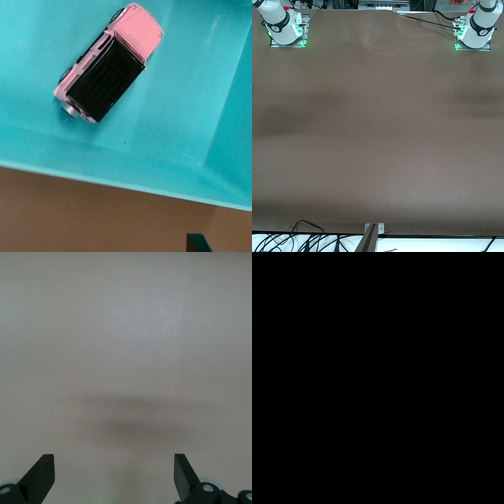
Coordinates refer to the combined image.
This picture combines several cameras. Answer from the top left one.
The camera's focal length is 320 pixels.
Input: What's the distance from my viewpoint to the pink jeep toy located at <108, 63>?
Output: 30.8cm
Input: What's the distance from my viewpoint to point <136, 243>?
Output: 41.3cm
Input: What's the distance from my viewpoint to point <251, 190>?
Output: 35.5cm
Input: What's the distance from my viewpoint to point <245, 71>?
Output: 39.9cm
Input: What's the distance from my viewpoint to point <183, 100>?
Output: 39.3cm
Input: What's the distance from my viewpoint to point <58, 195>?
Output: 36.3cm
